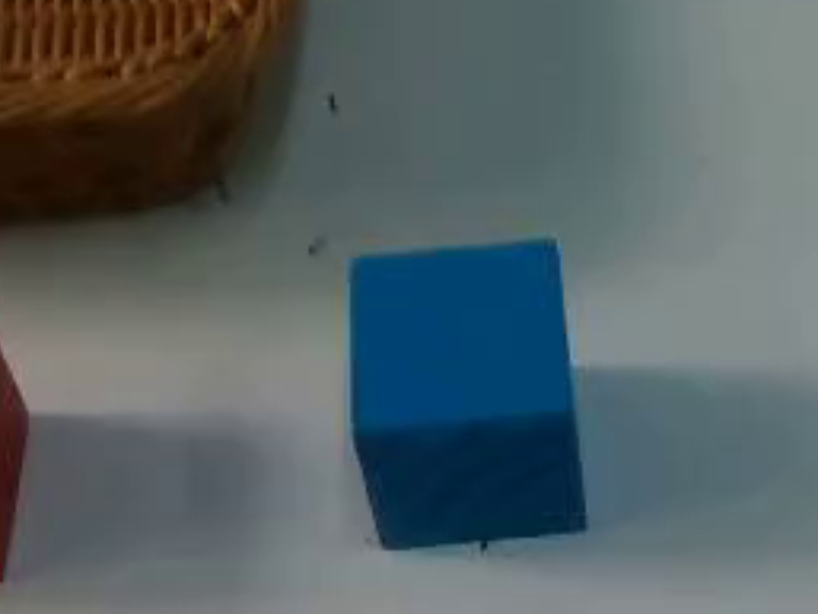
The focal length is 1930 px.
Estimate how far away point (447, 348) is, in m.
0.431
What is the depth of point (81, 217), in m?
0.527
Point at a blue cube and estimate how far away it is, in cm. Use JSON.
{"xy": [463, 357], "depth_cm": 42.9}
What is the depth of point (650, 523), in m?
0.457
